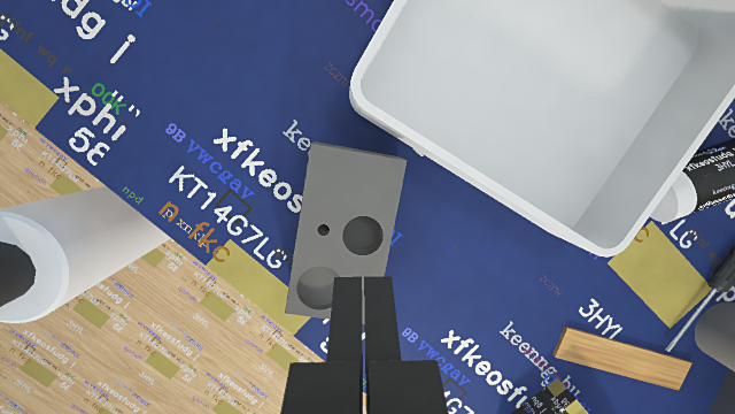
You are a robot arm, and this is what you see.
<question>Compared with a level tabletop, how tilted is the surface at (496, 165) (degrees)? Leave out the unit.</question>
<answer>0</answer>
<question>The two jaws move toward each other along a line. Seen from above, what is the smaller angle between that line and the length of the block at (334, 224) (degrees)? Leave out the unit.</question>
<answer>79</answer>
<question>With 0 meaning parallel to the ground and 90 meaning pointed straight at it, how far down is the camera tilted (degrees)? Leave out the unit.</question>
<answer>79</answer>
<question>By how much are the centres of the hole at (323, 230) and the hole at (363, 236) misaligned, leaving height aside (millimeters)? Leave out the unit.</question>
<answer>28</answer>
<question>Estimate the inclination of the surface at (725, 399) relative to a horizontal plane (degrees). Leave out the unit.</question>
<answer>90</answer>
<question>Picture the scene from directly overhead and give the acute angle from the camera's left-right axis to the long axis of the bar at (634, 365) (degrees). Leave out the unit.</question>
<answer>18</answer>
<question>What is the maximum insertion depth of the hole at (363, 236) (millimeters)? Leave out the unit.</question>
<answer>20</answer>
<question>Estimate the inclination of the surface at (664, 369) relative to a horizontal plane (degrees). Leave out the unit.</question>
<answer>0</answer>
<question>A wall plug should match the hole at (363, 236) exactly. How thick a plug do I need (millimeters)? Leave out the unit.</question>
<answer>29</answer>
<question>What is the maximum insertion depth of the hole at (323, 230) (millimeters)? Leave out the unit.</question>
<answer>13</answer>
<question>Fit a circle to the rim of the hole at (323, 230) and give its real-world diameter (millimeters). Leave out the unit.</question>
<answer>8</answer>
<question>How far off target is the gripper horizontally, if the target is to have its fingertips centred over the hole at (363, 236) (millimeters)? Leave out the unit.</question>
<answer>6</answer>
